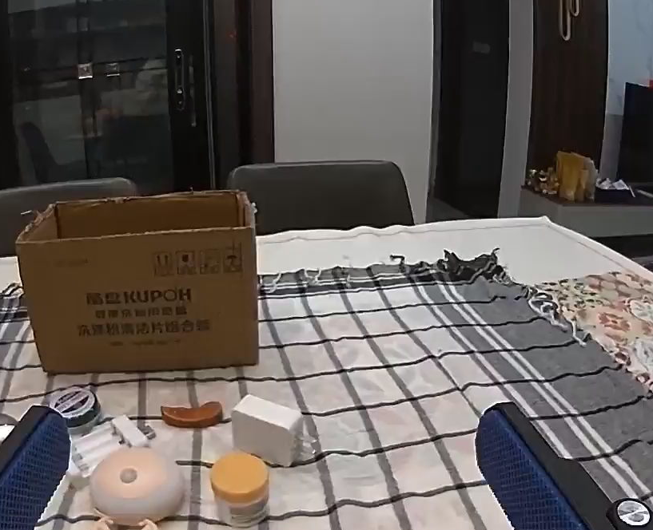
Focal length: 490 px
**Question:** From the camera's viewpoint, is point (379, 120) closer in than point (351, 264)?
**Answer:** no

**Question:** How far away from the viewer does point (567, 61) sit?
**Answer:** 2649 mm

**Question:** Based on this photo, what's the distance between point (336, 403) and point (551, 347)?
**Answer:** 278 mm

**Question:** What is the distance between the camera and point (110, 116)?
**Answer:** 1567 mm

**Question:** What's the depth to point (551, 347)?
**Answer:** 542 mm

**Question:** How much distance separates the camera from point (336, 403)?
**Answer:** 451 mm

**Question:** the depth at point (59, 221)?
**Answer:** 529 mm

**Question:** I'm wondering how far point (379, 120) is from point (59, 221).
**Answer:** 1386 mm

